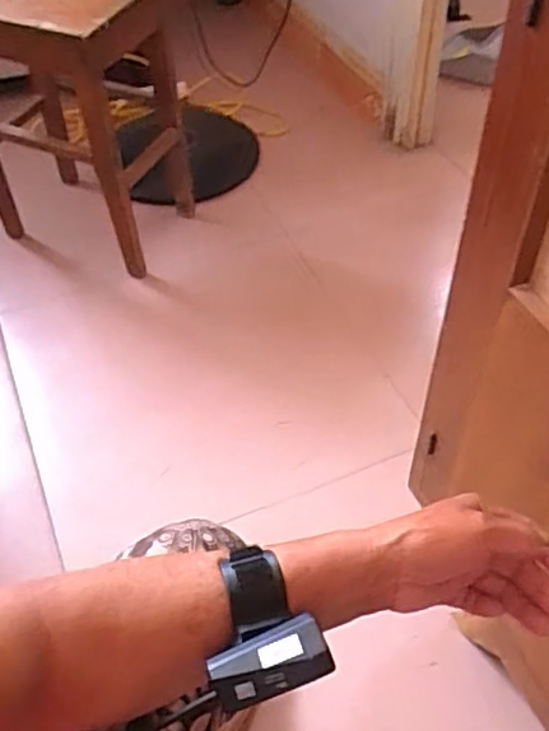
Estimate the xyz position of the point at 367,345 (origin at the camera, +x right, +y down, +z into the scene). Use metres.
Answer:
(0.169, -0.035, 1.303)

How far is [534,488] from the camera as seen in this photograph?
64.9 cm

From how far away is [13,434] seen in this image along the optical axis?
1248 mm

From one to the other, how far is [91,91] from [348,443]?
676 mm

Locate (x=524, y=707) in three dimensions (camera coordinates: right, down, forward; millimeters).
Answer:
(306, 419, 859)

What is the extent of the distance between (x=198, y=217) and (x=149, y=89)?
0.858 ft

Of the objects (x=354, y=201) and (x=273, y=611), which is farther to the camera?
(x=354, y=201)

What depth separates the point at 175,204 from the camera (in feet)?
4.973

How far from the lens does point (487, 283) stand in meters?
0.633

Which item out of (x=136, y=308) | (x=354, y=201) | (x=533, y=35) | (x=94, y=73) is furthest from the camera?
(x=354, y=201)

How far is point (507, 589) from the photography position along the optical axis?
0.489 meters

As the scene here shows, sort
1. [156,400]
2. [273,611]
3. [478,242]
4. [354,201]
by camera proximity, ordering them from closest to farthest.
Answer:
[273,611] < [478,242] < [156,400] < [354,201]

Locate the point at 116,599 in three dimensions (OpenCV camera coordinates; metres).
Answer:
(-0.093, 0.138, 0.422)

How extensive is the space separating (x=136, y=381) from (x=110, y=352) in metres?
0.101

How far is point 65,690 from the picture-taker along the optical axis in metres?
0.397

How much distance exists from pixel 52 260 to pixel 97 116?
1.186 ft

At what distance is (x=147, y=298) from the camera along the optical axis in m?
1.390

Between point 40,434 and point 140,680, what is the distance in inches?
34.09

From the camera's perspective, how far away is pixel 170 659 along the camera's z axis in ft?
1.363

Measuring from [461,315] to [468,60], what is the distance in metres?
1.471

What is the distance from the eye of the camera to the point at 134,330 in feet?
4.443

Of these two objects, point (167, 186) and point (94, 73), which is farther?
point (167, 186)

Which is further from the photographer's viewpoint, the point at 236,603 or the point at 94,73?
the point at 94,73
